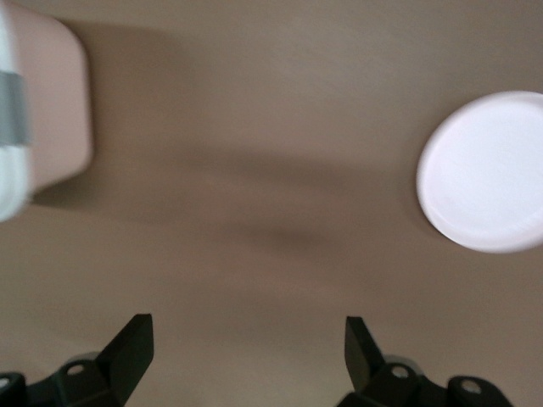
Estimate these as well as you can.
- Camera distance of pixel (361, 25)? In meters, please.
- The camera is 0.37 m from pixel (361, 25).
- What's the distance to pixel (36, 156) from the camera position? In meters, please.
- It's 0.32 m away.
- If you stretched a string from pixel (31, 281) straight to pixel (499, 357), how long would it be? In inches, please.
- About 29 in apart.
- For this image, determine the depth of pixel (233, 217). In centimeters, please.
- It's about 46 cm away.
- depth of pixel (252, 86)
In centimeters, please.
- I'd estimate 41 cm.
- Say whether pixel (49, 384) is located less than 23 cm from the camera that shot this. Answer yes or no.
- yes
